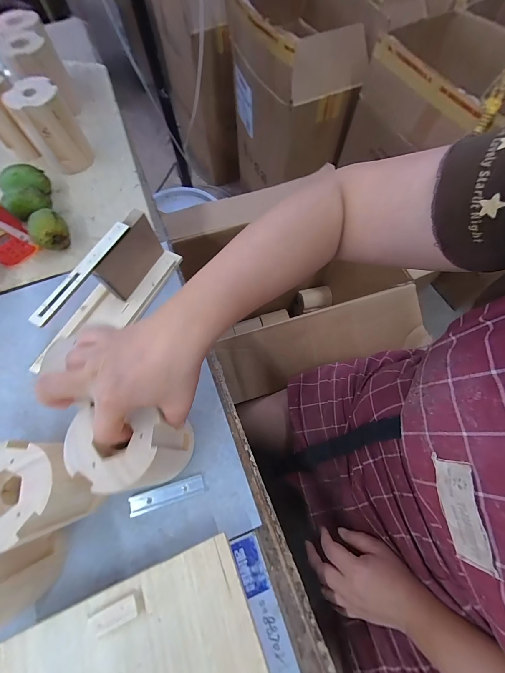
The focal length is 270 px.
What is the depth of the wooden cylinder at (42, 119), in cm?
44.3
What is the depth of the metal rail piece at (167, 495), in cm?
28.7
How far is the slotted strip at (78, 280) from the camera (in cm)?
30.0
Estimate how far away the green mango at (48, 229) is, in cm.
39.7
